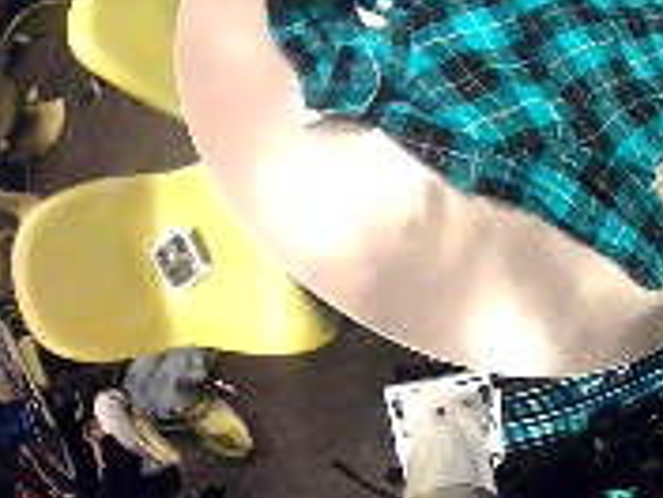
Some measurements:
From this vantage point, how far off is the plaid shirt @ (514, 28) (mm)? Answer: 187 millimetres, roughly.
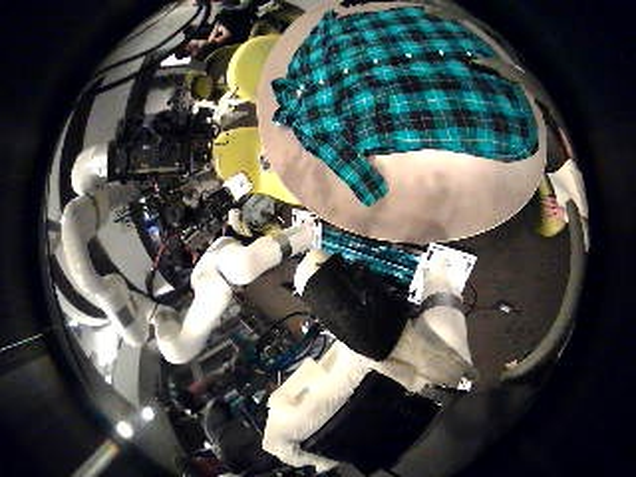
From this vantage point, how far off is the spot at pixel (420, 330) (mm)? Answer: 181 millimetres, roughly.
